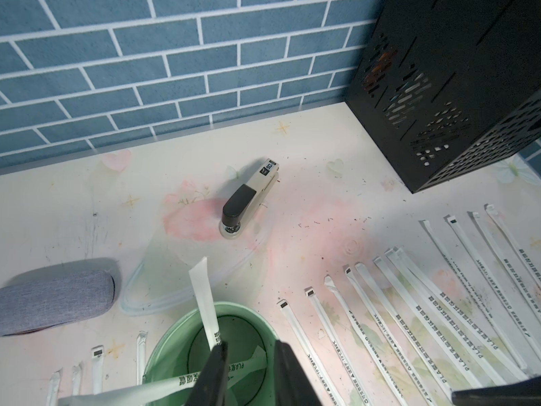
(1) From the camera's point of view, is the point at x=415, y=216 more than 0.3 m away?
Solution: yes
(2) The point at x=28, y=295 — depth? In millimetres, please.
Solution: about 258 mm
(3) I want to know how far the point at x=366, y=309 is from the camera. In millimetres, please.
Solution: about 346 mm
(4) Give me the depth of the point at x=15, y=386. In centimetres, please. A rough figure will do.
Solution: about 24 cm
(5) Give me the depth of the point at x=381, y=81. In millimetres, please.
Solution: about 455 mm
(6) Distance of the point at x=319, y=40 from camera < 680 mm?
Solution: yes
